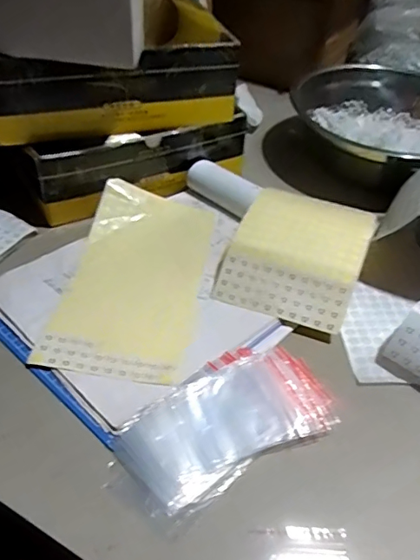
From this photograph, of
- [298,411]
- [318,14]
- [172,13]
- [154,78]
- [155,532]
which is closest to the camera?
[155,532]

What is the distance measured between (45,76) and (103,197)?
0.11 metres

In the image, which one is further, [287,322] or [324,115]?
[324,115]

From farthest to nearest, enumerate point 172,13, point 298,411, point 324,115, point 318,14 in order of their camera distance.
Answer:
point 318,14 > point 324,115 > point 172,13 > point 298,411

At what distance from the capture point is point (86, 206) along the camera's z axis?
1.778ft

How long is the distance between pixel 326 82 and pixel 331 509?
1.899ft

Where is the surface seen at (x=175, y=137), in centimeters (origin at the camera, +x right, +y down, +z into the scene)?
(-3.6, -14.3, 56.2)

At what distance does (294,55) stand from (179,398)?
0.63m

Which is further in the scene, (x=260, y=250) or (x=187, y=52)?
(x=187, y=52)

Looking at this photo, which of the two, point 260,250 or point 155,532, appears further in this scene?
point 260,250

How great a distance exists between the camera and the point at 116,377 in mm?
386

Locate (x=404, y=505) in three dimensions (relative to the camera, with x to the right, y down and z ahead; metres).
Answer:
(0.141, 0.162, 0.320)

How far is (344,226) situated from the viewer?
1.640 ft

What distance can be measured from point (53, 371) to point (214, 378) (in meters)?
0.13

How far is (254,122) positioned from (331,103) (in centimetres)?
10.5

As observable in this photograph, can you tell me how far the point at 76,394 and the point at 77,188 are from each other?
0.784 feet

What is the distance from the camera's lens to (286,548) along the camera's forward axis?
29.4cm

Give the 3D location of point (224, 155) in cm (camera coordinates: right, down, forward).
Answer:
(1.7, -13.6, 61.0)

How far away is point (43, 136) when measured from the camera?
0.52m

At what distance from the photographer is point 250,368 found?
0.39m

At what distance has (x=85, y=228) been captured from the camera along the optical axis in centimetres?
52.8

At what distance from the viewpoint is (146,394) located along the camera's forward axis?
37.5cm

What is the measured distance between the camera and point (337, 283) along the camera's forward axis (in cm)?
45.2
